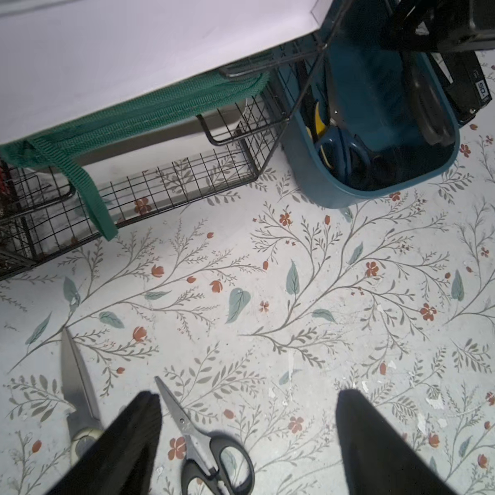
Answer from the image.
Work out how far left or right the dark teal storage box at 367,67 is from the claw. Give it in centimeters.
right by 15.0

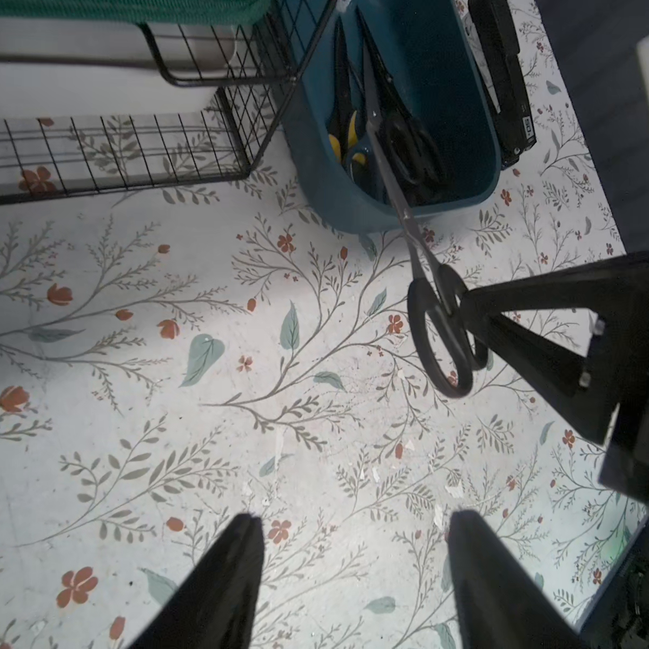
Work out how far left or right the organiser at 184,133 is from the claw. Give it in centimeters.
left by 11.0

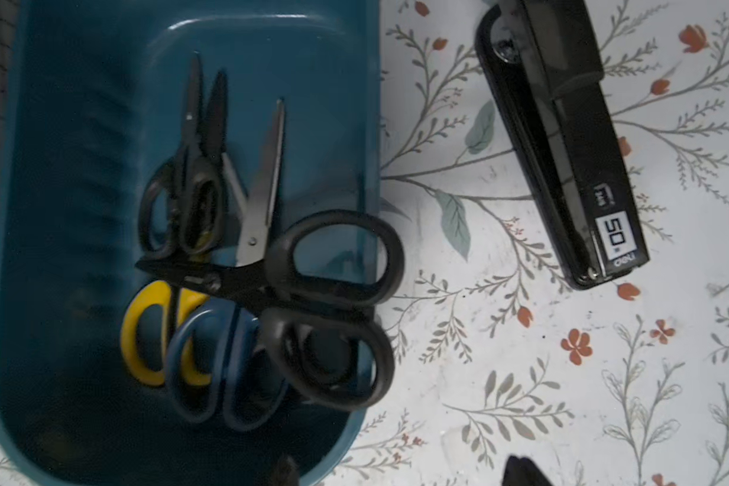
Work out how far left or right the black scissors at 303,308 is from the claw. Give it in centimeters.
left by 4.8

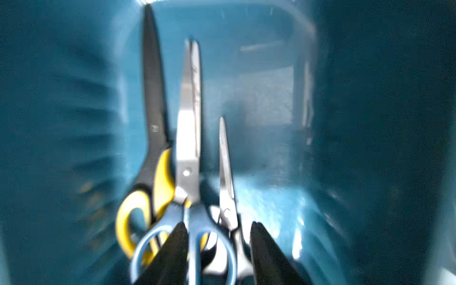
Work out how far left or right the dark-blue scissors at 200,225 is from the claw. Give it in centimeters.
left by 1.9

